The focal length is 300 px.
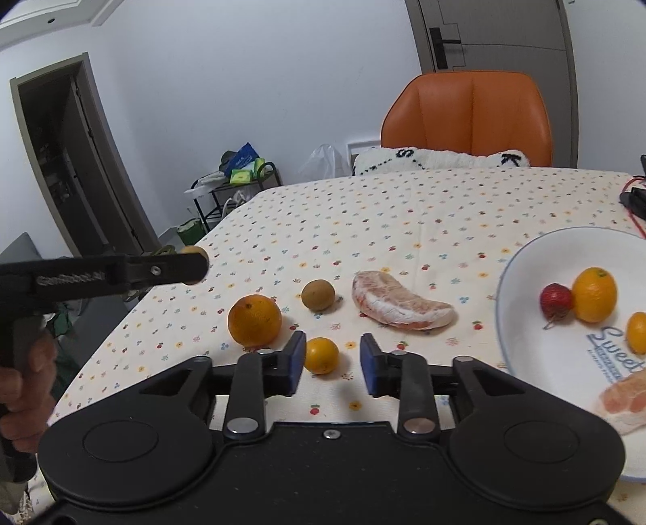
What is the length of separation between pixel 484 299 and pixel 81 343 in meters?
1.468

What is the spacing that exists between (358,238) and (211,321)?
0.590ft

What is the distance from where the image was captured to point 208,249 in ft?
1.352

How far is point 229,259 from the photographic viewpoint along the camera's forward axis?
371mm

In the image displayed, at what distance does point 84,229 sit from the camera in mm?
2647

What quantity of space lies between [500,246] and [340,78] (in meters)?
1.594

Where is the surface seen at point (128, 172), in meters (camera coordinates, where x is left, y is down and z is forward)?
(1.818, -0.841, 2.148)

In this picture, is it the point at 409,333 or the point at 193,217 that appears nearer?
the point at 409,333

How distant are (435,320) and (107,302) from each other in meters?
1.652

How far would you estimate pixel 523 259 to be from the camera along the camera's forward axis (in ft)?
0.604

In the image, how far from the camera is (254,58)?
1.485m

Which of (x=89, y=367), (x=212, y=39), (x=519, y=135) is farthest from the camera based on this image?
(x=212, y=39)

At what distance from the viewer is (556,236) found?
190mm

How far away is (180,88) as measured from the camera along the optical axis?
170.6 centimetres

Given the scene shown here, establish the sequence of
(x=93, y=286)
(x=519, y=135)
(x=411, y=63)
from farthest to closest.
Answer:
(x=411, y=63), (x=519, y=135), (x=93, y=286)

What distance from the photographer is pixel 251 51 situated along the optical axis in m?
1.456

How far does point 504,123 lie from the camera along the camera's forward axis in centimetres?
58.3

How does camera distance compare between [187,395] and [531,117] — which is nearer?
[187,395]

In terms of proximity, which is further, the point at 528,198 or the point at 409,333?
the point at 528,198

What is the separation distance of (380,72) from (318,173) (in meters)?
0.676

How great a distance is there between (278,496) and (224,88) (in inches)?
84.24

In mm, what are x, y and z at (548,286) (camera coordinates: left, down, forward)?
(-149, 14, 168)

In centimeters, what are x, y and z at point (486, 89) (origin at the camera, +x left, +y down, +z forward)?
(-39.6, -45.7, 60.1)
